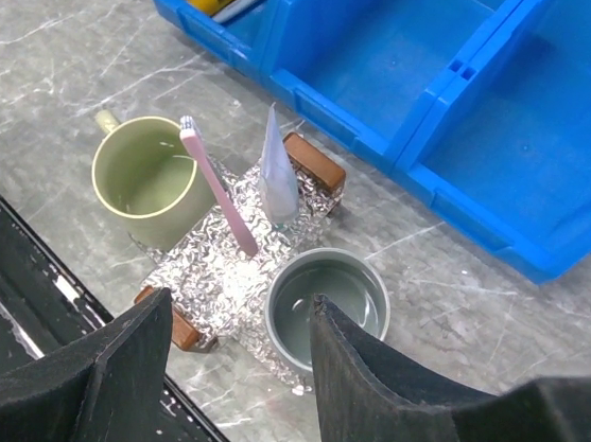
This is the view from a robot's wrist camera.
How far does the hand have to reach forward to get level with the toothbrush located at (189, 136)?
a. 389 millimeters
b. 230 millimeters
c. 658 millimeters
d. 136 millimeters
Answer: d
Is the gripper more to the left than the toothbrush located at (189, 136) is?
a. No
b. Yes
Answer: a
